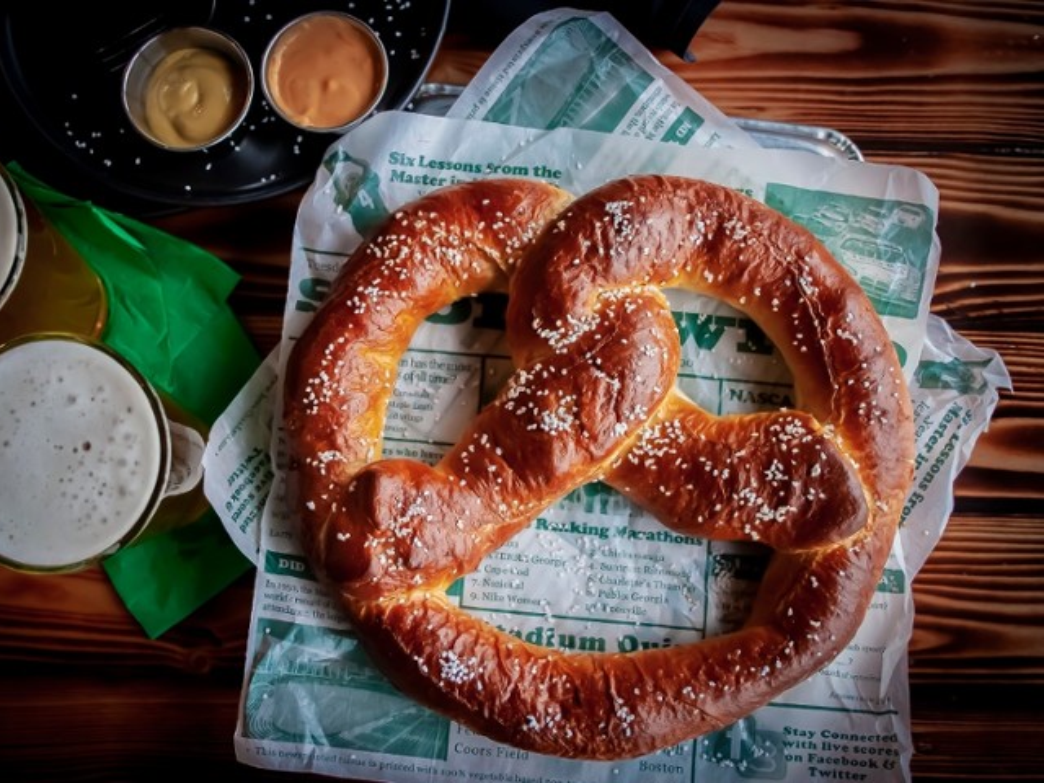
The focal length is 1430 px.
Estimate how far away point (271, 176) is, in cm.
66.6
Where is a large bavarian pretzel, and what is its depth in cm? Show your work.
Position in the image: (597, 436)
Edges: (289, 436), (911, 460)
Apparent span = √((911 − 289)² + (460 − 436)²) = 622 px
Physical span ≈ 26.9 cm
Depth = focal length × physical span / apparent span = 1430 × 26.9 / 622 = 61.8 cm
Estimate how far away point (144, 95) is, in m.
0.668
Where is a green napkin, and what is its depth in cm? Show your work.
Position in the image: (178, 366)
Edges: (139, 222), (194, 607)
Apparent span = √((194 − 139)² + (607 − 222)²) = 389 px
Physical span ≈ 18.4 cm
Depth = focal length × physical span / apparent span = 1430 × 18.4 / 389 = 67.6 cm
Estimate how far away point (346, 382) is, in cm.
62.1
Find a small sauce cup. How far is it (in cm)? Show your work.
Position in the image: (188, 88)
Edges: (128, 115), (250, 62)
Apparent span = √((250 − 128)² + (115 − 62)²) = 133 px
Physical span ≈ 6.2 cm
Depth = focal length × physical span / apparent span = 1430 × 6.2 / 133 = 66.7 cm
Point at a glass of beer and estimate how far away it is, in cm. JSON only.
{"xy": [67, 455], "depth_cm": 60.2}
